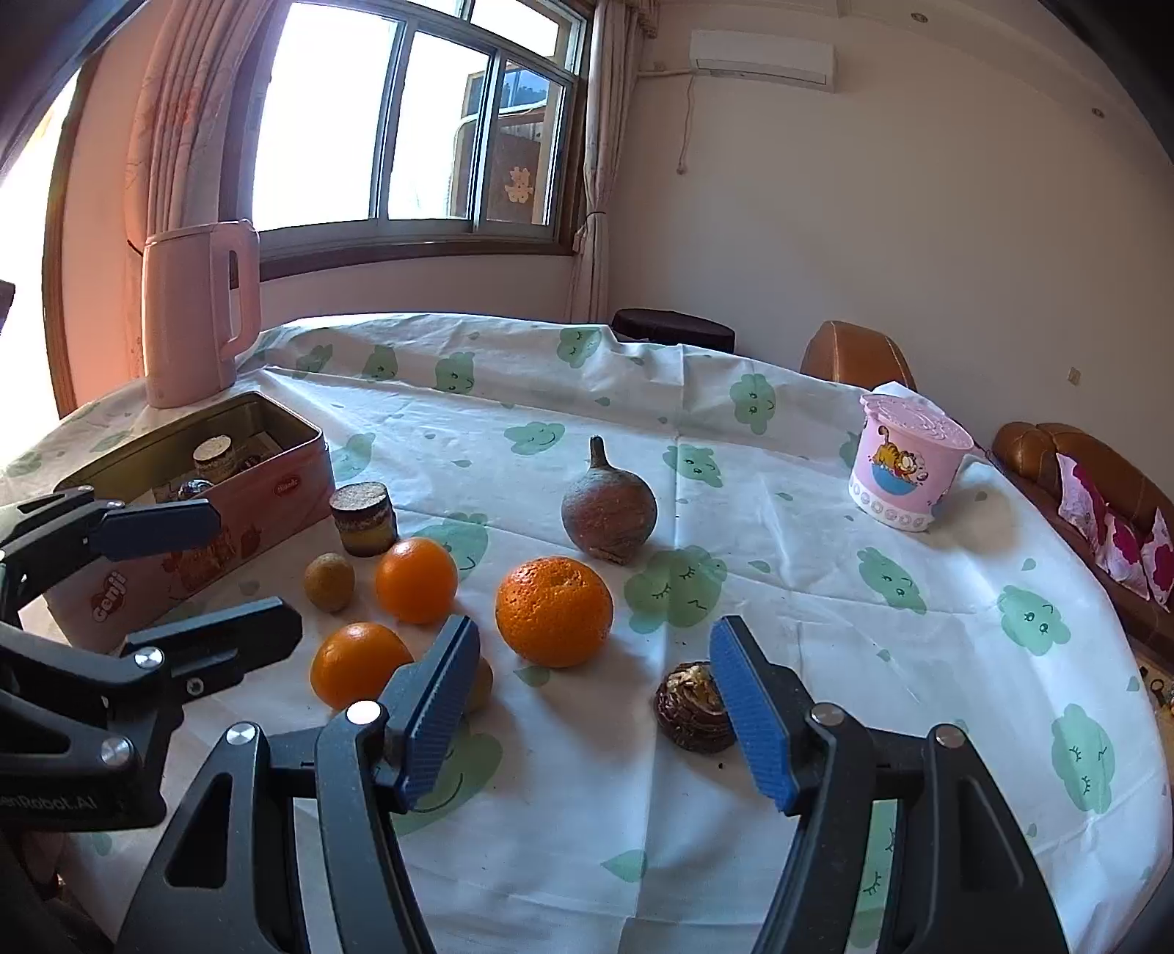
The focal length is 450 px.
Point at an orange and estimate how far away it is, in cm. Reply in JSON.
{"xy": [552, 601], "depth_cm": 16.1}
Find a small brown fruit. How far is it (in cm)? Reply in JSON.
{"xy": [609, 508], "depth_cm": 21.5}
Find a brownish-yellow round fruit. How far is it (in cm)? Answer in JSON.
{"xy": [328, 581], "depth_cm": 17.1}
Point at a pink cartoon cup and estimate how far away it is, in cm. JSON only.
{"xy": [910, 452], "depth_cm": 26.8}
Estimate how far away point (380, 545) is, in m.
0.214
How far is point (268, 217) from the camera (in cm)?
86.6
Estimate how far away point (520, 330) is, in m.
0.433
